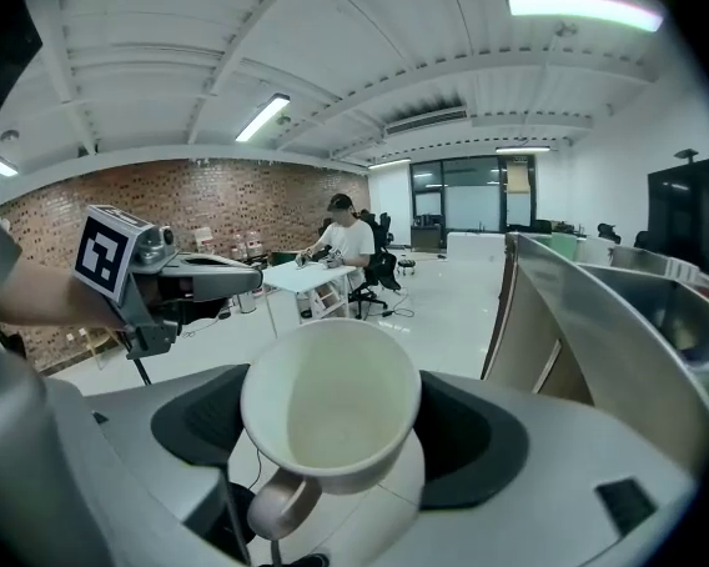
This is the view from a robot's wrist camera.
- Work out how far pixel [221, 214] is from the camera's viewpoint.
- ~247 cm
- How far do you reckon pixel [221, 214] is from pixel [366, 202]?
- ~444 cm
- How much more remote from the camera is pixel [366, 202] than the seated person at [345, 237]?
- ~408 cm
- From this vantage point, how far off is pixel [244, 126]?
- ~163 cm
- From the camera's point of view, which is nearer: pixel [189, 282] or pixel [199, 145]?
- pixel [189, 282]
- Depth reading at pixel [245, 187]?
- ~271 cm
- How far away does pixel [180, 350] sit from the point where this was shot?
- ~156 cm
